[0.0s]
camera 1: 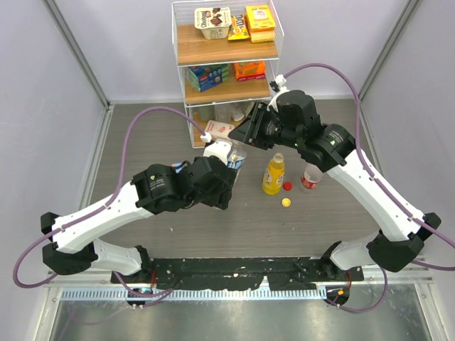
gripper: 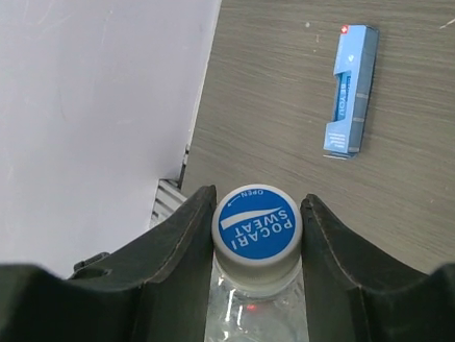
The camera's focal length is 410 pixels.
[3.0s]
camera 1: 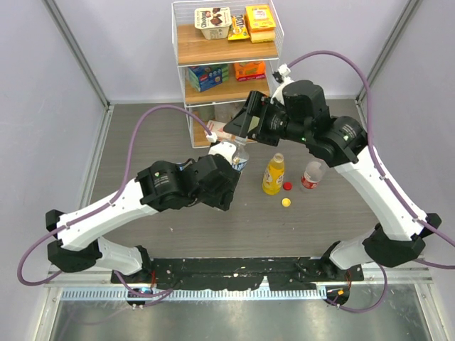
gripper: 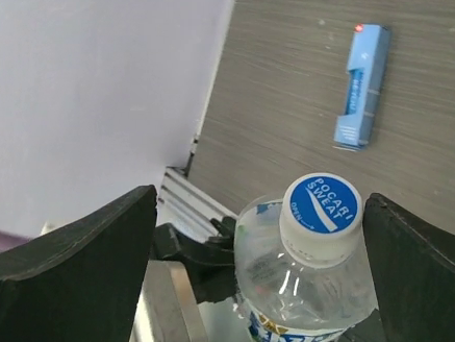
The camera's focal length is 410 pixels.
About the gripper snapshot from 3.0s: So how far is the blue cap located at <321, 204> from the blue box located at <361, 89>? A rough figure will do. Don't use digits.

Forty-two centimetres.

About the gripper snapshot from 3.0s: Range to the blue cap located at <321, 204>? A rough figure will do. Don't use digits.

Fourteen centimetres.

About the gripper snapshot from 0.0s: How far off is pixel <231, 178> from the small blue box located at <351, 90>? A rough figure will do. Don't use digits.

Twenty-eight centimetres.

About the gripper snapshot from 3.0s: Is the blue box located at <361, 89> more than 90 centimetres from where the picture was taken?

No.

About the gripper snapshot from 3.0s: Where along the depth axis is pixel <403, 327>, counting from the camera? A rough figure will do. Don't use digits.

Ten centimetres.

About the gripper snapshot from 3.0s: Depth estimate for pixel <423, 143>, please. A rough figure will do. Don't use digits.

Forty-nine centimetres.

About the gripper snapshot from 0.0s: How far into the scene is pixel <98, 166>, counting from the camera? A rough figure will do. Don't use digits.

Seventy-eight centimetres.

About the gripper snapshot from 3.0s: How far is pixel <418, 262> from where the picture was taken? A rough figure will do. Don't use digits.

Nine centimetres.

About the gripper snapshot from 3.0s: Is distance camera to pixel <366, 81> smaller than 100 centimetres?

Yes.

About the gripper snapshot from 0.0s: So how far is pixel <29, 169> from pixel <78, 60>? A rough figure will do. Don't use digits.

Twenty centimetres.

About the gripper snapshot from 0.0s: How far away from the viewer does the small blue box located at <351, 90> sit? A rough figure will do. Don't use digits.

Forty-nine centimetres.

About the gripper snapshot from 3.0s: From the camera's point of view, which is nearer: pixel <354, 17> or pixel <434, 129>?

Pixel <434, 129>.

